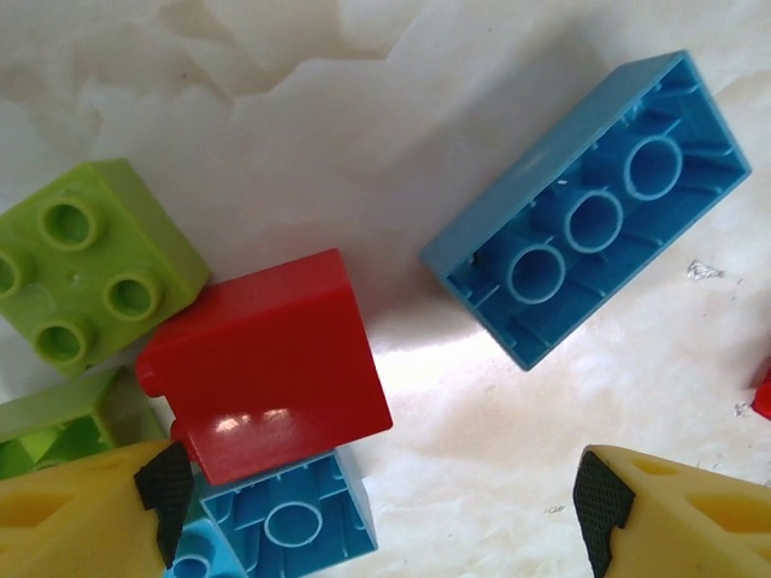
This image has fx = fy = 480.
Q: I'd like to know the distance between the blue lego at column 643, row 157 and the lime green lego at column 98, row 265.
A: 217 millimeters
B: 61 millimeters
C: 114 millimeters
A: C
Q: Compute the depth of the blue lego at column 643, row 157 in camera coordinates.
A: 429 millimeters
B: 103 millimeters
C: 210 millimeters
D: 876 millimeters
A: B
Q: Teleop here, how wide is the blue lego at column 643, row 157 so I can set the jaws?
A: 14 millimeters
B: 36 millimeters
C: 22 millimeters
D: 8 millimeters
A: B
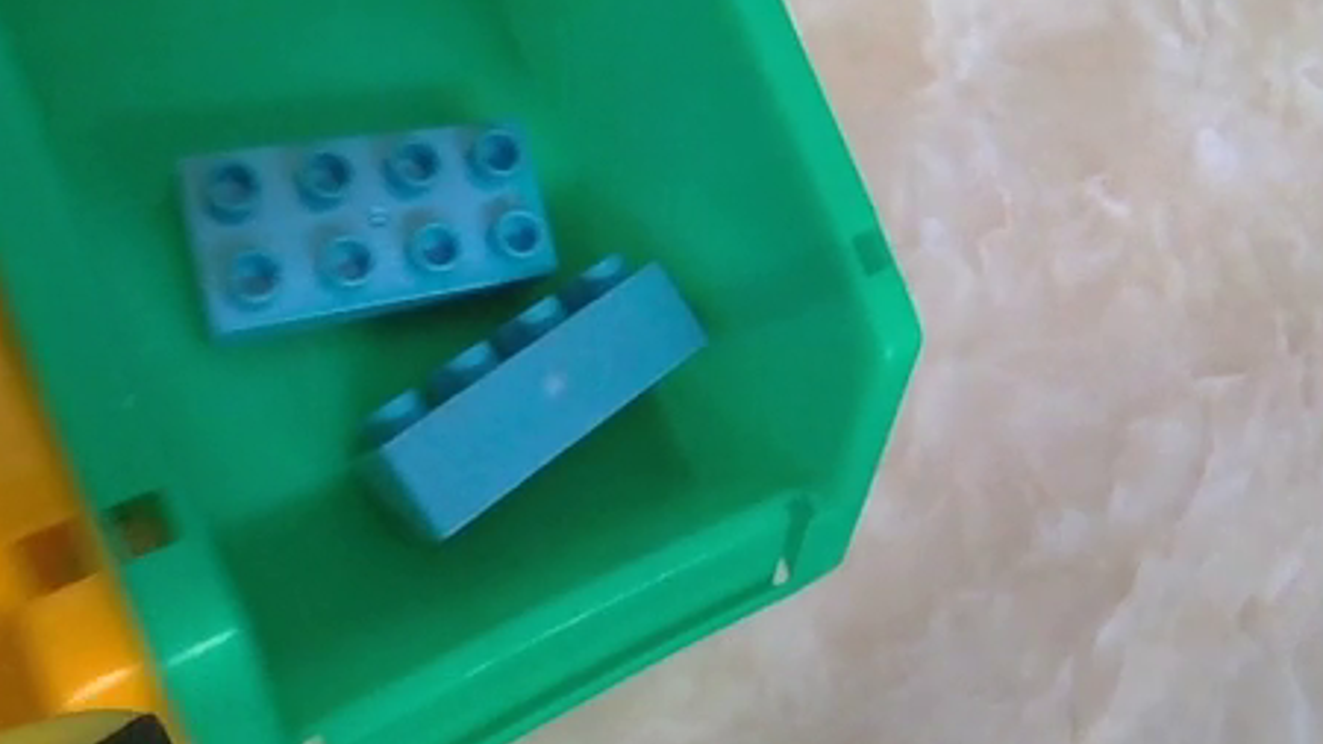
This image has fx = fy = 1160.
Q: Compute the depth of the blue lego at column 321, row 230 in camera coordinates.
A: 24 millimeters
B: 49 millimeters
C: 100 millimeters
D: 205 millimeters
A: D
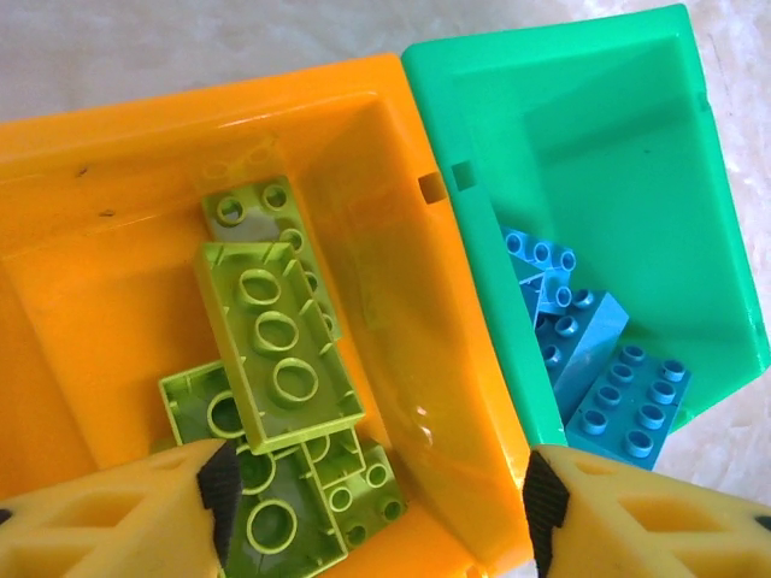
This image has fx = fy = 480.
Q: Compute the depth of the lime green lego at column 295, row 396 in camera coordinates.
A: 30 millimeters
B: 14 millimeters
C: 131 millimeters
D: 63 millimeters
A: C
